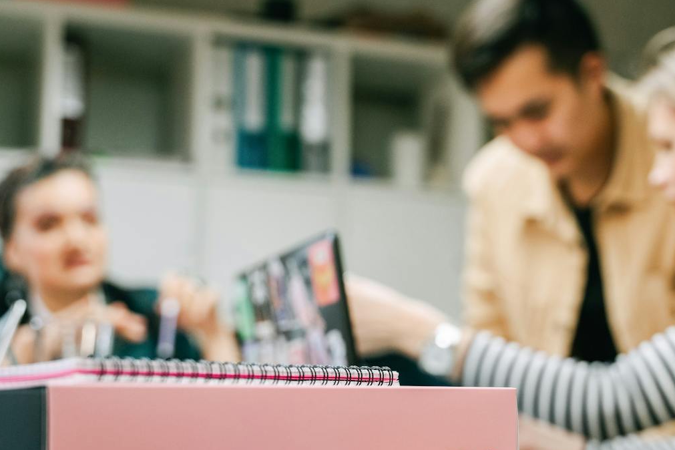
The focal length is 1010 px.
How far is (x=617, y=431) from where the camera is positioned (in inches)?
49.1

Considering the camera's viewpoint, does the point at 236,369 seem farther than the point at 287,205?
No

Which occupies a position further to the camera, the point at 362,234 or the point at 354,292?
the point at 362,234

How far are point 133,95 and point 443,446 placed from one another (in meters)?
2.68

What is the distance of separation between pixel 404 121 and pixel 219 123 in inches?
28.8

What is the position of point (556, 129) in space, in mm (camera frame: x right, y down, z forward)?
(417, -181, 1911)

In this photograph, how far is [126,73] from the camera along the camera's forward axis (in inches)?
121

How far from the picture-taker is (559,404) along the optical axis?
4.11 ft

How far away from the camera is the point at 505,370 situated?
127 cm

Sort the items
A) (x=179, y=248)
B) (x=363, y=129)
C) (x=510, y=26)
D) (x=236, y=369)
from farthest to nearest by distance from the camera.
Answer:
(x=363, y=129) → (x=179, y=248) → (x=510, y=26) → (x=236, y=369)

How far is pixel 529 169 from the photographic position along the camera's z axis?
85.4 inches

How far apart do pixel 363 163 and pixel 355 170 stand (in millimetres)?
136

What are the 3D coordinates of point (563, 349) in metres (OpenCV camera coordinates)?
(0.46, 0.25, 2.01)

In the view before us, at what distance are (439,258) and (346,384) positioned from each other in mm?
2468

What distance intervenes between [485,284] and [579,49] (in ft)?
1.86

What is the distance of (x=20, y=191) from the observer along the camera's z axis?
2141 millimetres

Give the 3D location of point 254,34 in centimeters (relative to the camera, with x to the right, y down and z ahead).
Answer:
(-22, -52, 283)

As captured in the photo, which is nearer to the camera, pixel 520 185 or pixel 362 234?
pixel 520 185

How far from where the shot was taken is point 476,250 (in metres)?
2.24

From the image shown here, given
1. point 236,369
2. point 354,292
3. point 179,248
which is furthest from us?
point 179,248

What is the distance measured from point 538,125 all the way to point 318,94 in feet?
3.54

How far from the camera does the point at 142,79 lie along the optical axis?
310cm

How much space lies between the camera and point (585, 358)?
199 cm
